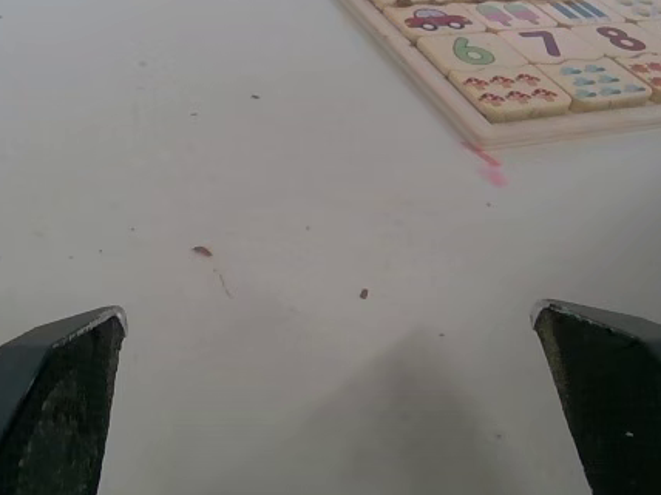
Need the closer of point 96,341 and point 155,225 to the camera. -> point 96,341
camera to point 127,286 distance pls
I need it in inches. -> 5 in
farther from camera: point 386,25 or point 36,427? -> point 386,25
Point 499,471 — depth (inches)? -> 5 in
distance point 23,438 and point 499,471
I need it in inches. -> 3 in
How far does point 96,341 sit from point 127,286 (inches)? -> 2 in
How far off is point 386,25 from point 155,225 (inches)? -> 6 in
